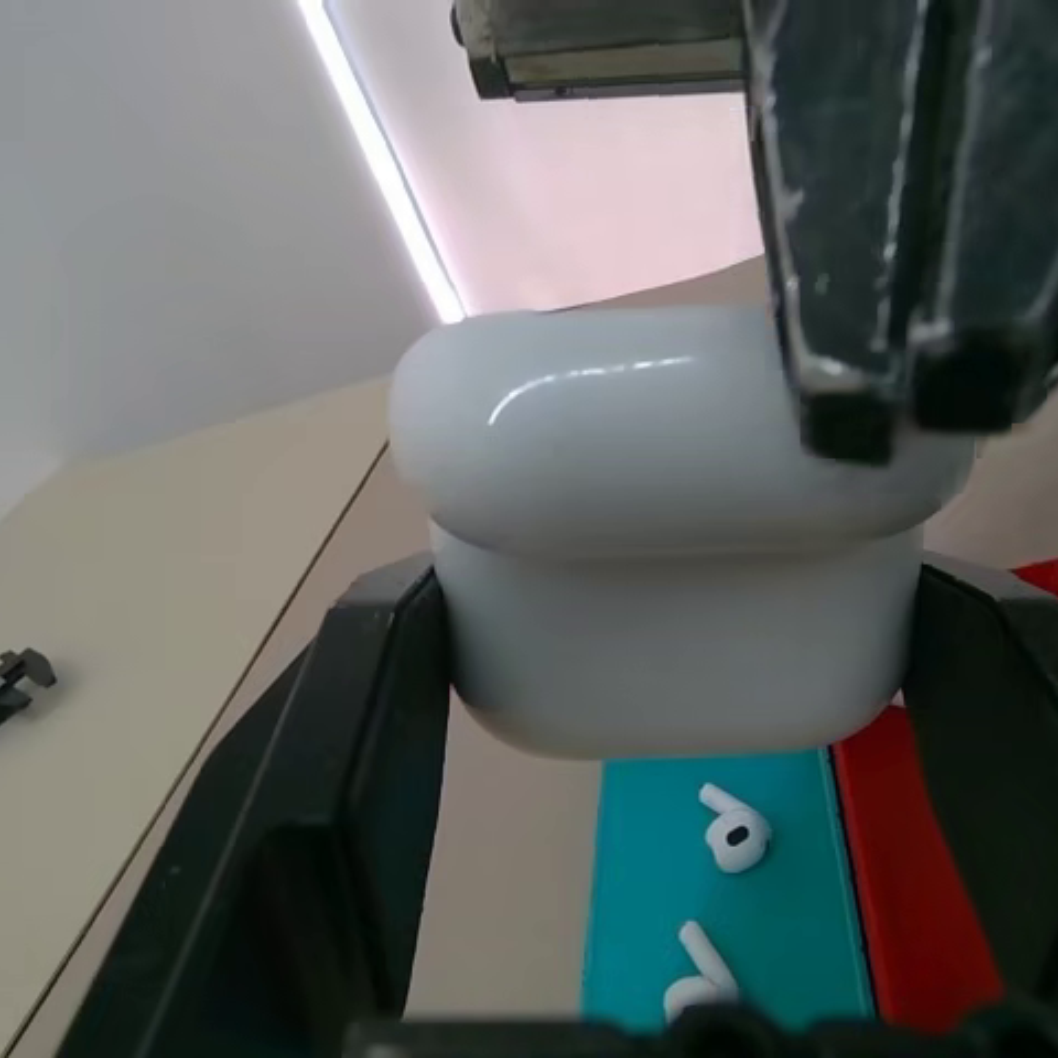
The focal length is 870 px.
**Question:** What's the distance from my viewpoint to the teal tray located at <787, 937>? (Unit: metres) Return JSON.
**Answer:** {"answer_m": 0.20}

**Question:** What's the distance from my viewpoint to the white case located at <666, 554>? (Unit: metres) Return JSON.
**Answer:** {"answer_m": 0.08}

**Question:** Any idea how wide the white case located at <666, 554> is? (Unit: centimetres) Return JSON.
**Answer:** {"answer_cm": 5}

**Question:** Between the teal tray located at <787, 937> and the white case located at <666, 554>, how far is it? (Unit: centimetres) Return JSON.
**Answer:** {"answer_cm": 16}

